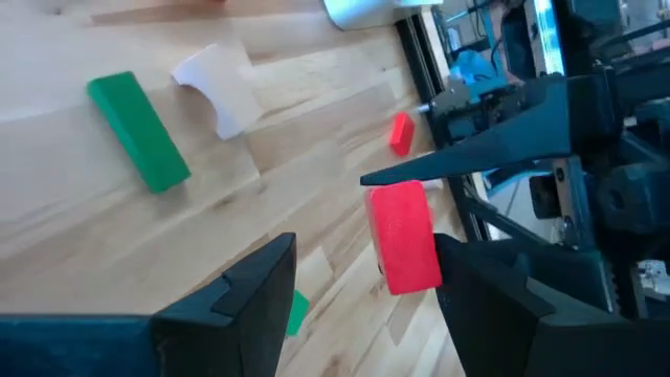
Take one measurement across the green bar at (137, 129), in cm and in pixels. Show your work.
True span ≈ 2.7 cm
Edges: (120, 141), (158, 117)
Span in the image = sqrt((158 - 120)^2 + (141 - 117)^2) = 45 px
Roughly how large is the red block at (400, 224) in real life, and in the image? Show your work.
True span ≈ 3.3 cm
Edges: (393, 184), (413, 291)
Span in the image = sqrt((413 - 393)^2 + (291 - 184)^2) = 109 px
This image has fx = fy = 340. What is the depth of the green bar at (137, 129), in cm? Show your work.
Distance = focal length * true span / span in the image = 340 * 2.7 / 45 = 20.4 cm
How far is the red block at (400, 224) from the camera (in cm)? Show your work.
Distance = focal length * true span / span in the image = 340 * 3.3 / 109 = 10.3 cm
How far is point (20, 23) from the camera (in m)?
0.187
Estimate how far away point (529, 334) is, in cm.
6.1
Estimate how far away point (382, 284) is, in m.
0.413
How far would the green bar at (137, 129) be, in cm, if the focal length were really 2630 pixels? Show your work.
Distance = focal length * true span / span in the image = 2630 * 2.7 / 45 = 157.8 cm
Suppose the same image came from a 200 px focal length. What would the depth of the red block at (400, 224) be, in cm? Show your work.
Distance = focal length * true span / span in the image = 200 * 3.3 / 109 = 6.1 cm
